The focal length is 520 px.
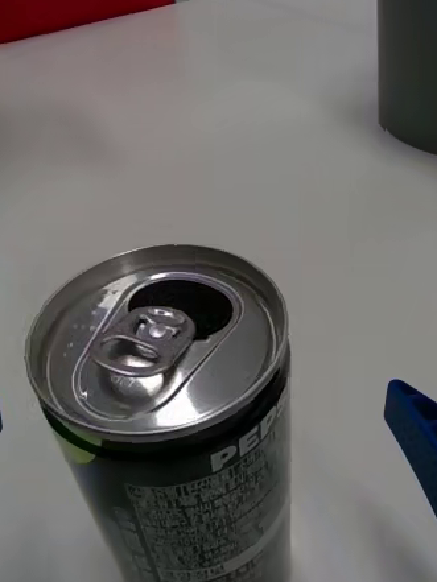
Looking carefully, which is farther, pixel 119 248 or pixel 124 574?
pixel 119 248

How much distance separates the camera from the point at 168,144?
0.405 m

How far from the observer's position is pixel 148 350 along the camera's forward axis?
0.327 ft

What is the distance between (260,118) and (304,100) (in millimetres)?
49

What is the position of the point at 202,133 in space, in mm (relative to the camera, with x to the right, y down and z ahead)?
(-13, -128, 414)

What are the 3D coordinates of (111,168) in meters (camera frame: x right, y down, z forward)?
(-0.080, -0.092, 0.380)

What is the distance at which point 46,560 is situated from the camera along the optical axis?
0.553ft

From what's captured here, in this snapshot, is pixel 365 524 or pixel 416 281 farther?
pixel 416 281

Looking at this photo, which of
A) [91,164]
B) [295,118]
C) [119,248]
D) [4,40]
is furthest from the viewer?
[4,40]

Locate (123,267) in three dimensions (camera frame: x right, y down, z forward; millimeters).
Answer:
(-22, -6, 119)

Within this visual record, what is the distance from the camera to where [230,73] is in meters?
0.519

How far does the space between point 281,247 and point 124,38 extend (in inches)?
20.20

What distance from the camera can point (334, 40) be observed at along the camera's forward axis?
0.579 m

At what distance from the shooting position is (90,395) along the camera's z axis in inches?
3.67

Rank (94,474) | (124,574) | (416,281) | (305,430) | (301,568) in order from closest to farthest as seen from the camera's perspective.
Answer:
(94,474), (124,574), (301,568), (305,430), (416,281)

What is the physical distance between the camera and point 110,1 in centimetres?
75.2

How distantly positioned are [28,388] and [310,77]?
40.3 cm

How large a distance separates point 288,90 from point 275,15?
293 millimetres

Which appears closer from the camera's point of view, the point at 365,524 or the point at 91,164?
the point at 365,524

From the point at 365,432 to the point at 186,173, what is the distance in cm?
22.8

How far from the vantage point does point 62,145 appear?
0.420m

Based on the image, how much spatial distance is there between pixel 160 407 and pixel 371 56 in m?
0.533

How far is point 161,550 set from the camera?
0.110 metres
